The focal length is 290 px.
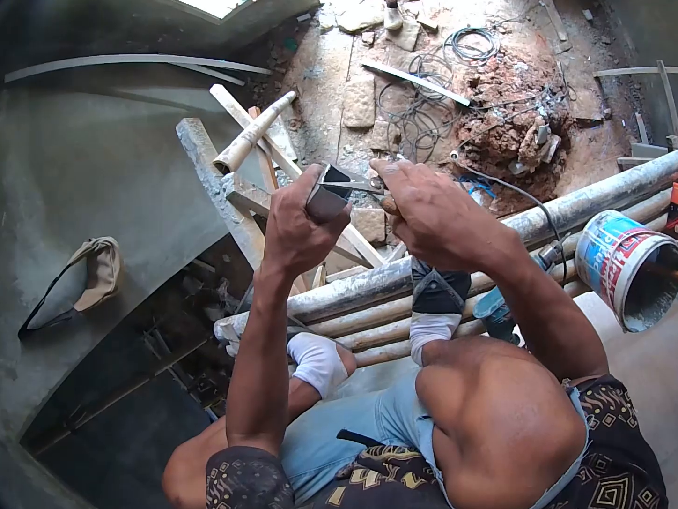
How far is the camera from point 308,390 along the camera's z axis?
49.4 cm

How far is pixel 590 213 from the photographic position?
1.314 feet

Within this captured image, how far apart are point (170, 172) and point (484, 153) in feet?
5.682

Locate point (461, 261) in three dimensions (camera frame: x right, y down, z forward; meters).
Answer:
(0.115, 0.007, 0.254)

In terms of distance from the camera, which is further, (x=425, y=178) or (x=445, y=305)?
(x=445, y=305)

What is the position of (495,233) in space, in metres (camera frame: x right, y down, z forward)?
(0.145, -0.020, 0.239)

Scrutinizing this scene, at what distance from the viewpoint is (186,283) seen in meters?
2.475

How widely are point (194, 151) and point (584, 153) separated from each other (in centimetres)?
236.2

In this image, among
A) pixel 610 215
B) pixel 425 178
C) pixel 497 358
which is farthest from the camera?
pixel 610 215

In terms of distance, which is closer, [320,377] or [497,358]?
[497,358]

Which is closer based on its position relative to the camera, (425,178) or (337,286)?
(425,178)

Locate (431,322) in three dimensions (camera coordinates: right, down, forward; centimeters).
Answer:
(16.6, 12.4, 49.3)

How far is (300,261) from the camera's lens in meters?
0.315

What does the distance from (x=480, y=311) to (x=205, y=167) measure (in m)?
0.686

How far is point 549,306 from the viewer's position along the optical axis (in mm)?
227

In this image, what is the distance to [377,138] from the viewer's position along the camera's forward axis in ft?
5.769

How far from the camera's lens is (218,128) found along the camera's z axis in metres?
1.568

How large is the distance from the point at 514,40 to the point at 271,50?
1621 millimetres

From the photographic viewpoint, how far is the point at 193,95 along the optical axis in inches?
50.56

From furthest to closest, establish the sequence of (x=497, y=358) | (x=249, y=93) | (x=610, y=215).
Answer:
(x=249, y=93) > (x=610, y=215) > (x=497, y=358)

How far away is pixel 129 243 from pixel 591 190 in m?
1.379

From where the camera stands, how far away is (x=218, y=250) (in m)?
2.449

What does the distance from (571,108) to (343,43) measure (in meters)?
1.645
